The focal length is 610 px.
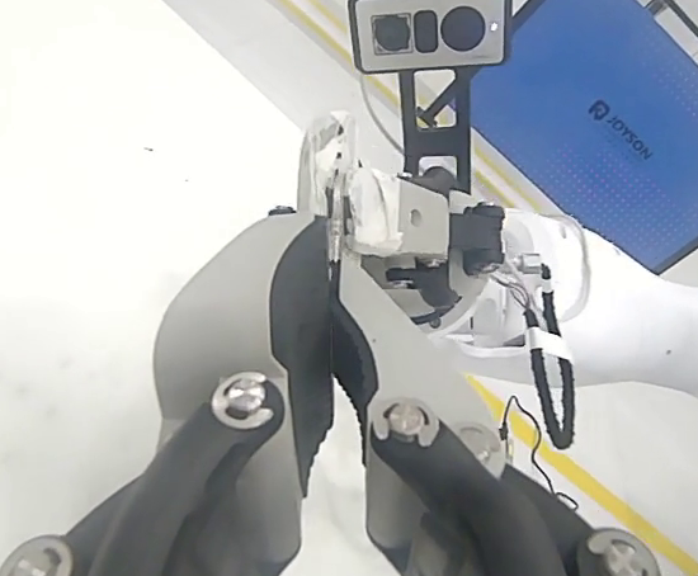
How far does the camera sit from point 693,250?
125.39 inches

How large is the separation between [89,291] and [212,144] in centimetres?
23.4

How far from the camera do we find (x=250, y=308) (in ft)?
0.335

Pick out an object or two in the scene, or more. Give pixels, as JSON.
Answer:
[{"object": "key", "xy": [336, 239]}]

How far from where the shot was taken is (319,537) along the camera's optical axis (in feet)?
1.223

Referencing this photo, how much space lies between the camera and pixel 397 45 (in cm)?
25.3

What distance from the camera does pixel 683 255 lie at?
10.513 feet

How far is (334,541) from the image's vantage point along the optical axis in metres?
0.379

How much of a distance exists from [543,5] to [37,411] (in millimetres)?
2993

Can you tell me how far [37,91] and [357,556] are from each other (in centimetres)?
39.0

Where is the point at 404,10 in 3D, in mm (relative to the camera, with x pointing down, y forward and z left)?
(-114, 244, -23)

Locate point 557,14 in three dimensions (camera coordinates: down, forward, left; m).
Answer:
(-1.266, 2.745, -0.968)

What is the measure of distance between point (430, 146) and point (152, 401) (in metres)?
0.207

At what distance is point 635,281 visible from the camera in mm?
390

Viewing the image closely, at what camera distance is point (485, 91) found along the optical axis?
3.015m
